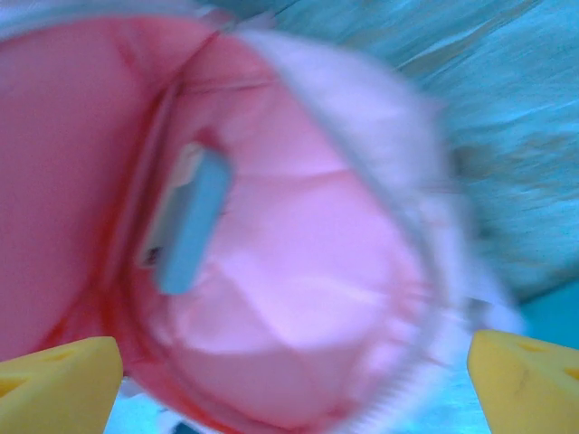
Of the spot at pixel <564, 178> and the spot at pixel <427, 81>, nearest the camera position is the spot at pixel <564, 178>.
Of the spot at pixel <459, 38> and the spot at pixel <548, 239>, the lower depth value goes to the spot at pixel <548, 239>.
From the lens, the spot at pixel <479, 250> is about 24.4 cm away.
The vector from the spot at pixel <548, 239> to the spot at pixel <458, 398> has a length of 12.2 cm.
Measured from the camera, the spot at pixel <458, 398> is 24.1 cm away.
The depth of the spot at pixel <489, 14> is 25.9 cm.
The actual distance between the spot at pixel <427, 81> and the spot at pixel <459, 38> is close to 3.8 cm.
